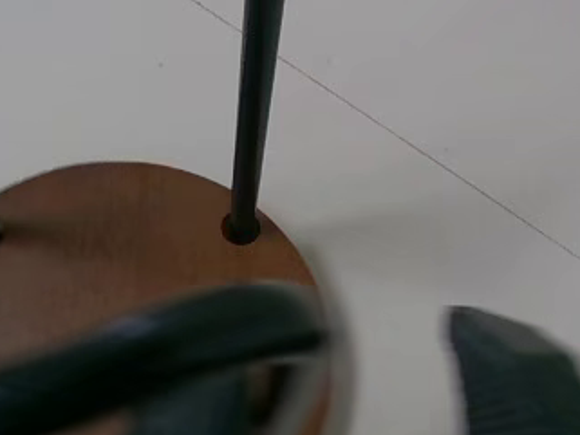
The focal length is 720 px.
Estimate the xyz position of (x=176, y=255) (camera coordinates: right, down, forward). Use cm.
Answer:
(-2.9, 1.0, 17.9)

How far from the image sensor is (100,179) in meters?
0.188

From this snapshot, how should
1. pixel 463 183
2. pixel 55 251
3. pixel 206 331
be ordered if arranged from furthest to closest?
1. pixel 463 183
2. pixel 55 251
3. pixel 206 331

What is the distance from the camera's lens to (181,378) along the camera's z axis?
0.067 metres

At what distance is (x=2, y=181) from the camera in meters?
0.196

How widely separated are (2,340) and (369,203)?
0.347 ft

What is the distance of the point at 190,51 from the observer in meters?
0.230

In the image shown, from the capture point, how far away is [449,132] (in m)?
0.225

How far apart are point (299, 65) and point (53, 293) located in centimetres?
10.9

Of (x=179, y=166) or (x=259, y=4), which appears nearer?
(x=259, y=4)

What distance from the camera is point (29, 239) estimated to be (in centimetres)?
17.8

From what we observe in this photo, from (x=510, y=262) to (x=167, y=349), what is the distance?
0.155 metres

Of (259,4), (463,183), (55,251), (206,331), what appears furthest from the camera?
(463,183)

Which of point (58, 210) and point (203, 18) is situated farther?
point (203, 18)

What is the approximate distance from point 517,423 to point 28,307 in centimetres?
12.9

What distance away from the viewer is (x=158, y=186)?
18.9 cm

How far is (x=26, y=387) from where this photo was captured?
0.061 metres

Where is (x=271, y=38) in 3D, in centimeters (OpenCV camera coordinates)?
(-0.3, -3.0, 12.0)

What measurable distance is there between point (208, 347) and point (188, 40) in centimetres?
17.9

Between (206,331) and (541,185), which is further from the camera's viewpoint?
(541,185)

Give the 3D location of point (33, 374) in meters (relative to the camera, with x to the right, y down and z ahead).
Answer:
(-0.023, 0.014, 0.063)

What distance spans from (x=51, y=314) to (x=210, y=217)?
47 mm

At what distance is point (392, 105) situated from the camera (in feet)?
0.747
